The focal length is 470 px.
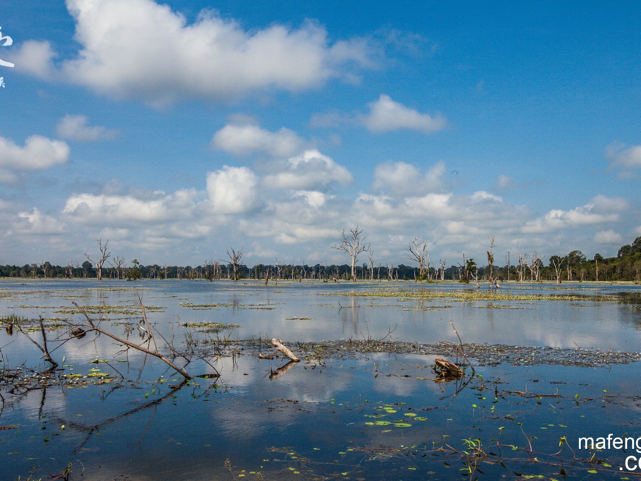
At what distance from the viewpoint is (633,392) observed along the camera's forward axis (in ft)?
35.7

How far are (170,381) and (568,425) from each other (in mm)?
8768

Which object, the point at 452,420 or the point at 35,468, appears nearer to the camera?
the point at 35,468

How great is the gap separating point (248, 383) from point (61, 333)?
1141 centimetres

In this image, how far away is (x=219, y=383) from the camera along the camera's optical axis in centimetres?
1136

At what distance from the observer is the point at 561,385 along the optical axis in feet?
37.4

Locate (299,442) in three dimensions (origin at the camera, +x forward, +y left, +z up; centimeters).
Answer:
(770, 36, -334)

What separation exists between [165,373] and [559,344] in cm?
1394

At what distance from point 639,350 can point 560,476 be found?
39.8 ft

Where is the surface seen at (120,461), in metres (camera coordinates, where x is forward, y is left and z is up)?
(6.89, 2.98, -3.29)

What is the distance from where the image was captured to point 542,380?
471 inches

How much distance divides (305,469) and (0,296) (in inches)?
1858

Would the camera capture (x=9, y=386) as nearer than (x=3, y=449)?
No

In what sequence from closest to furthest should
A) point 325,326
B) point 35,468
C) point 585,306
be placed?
1. point 35,468
2. point 325,326
3. point 585,306

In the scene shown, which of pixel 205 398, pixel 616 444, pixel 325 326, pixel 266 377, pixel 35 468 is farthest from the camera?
pixel 325 326

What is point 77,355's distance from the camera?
1462 cm

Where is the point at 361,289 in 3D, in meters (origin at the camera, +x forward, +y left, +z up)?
(65.18, -5.65, -6.95)

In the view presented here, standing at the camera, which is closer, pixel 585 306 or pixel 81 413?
pixel 81 413

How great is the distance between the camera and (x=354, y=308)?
32549 mm

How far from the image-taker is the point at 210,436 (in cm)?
794

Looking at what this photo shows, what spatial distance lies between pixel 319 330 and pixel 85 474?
14.7m

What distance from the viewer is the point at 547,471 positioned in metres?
6.83

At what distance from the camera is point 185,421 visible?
341 inches
